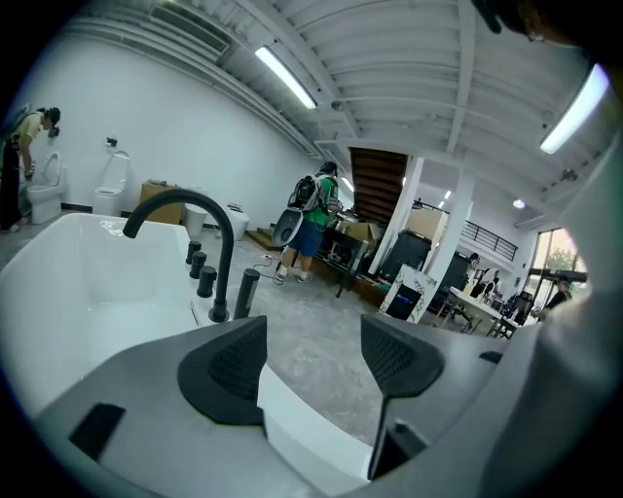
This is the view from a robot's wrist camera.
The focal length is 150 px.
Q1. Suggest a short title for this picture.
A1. Inside a Bathroom Fixture Showroom

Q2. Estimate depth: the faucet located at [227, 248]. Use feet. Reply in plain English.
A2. Somewhere near 0.9 ft.

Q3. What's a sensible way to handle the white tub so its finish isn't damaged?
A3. Avoid scraping or knocking its glossy surface.

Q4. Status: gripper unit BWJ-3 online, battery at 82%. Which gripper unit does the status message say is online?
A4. BWJ-3

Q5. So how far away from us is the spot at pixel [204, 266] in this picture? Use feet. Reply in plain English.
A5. It's 1.2 ft away.

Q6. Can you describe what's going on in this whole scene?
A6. A wide fisheye view shows a bright room with white walls, a grey floor and an exposed ceiling, with a white bathtub and black faucet close to the camera. Toilets stand along the far wall, where one person leans over a toilet and another, wearing a backpack, stands further along. On the right are tables with assorted items, a railing and a large window.

